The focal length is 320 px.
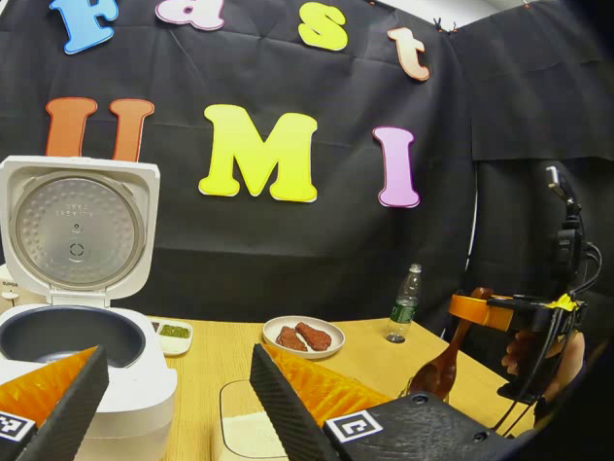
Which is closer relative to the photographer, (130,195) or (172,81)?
(130,195)

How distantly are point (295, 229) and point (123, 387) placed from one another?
0.69m

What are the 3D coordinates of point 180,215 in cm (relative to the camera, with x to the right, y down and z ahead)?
(-31.9, -4.3, 73.6)

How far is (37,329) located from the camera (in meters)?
0.28

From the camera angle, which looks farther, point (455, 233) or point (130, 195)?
point (455, 233)

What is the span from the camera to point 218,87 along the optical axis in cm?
74.2

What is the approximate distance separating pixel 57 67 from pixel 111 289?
0.75m

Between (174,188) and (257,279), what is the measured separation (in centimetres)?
36.1

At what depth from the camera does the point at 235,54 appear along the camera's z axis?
2.438 ft

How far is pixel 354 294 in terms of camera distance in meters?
0.96

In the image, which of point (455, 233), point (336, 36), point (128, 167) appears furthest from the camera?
point (455, 233)

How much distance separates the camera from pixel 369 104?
0.90 metres

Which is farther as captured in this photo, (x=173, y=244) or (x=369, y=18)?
(x=369, y=18)

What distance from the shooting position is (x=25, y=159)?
0.25 metres

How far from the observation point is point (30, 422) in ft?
0.15

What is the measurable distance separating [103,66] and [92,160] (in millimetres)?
568

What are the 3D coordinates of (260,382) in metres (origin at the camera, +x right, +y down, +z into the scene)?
(-0.016, 0.082, 0.132)

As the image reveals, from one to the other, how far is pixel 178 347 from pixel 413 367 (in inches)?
19.77

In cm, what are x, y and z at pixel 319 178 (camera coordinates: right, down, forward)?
(3.9, -16.3, 87.0)

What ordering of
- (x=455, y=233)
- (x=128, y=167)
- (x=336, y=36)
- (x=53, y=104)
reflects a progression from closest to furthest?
(x=128, y=167)
(x=53, y=104)
(x=336, y=36)
(x=455, y=233)

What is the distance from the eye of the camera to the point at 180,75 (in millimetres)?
697

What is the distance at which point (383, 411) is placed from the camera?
0.08 meters

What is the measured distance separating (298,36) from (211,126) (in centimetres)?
44.8
